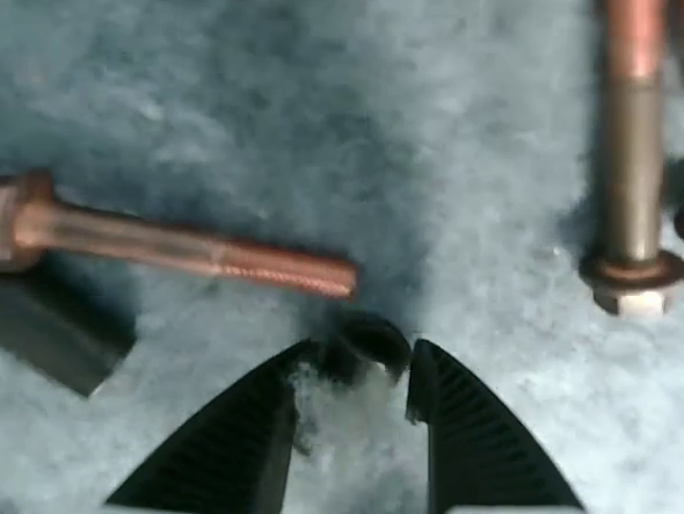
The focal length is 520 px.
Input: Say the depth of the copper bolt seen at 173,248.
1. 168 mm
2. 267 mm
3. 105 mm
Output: 3
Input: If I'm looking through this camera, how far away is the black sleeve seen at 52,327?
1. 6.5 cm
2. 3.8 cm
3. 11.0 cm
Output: 3
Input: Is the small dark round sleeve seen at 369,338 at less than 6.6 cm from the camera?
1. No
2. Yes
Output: 1
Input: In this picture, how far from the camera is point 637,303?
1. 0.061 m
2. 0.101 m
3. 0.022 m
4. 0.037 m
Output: 2
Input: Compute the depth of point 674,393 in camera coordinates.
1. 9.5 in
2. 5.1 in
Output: 2
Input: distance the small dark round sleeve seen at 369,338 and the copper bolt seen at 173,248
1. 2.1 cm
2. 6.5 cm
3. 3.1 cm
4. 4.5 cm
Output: 4
